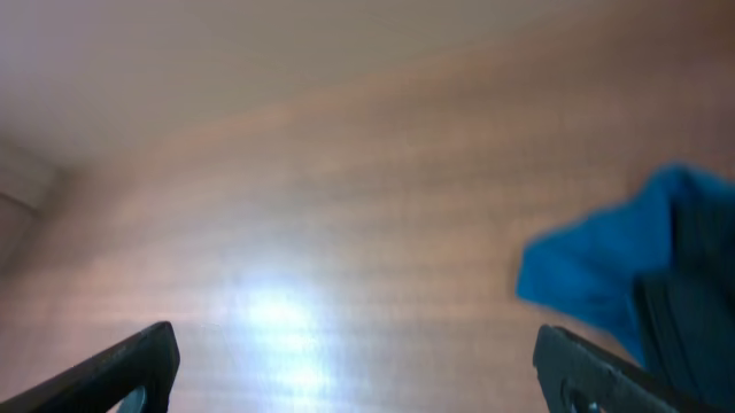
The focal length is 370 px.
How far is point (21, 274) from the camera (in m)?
0.732
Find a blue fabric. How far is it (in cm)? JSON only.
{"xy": [582, 264], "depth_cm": 32.3}
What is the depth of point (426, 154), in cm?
46.6
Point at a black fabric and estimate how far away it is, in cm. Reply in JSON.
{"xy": [685, 293], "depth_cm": 26.9}
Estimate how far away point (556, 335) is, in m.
0.086
